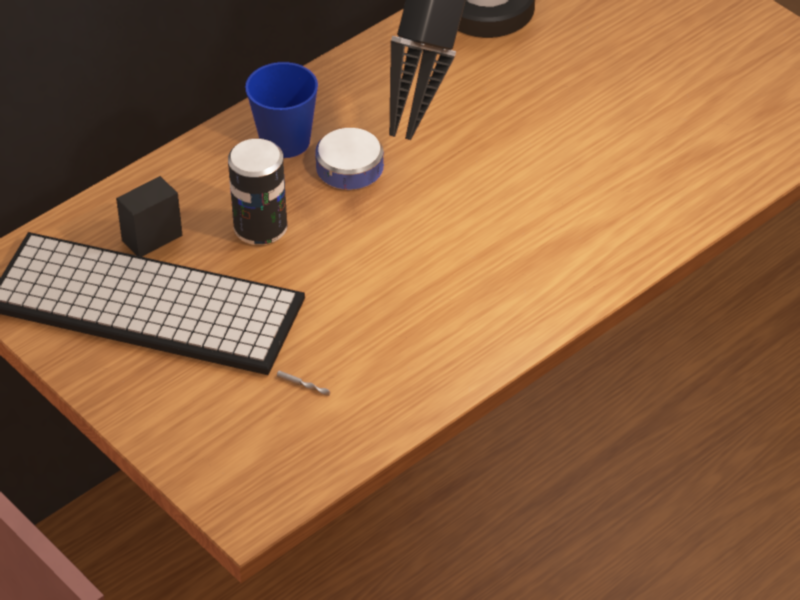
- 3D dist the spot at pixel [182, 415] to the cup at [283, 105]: 51 centimetres.
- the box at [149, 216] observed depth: 284 centimetres.
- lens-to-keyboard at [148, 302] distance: 280 centimetres.
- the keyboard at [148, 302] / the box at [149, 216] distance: 11 centimetres.
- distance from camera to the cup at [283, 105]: 302 centimetres.
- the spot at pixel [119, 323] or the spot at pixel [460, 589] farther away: The spot at pixel [460, 589].
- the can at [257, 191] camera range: 282 centimetres.
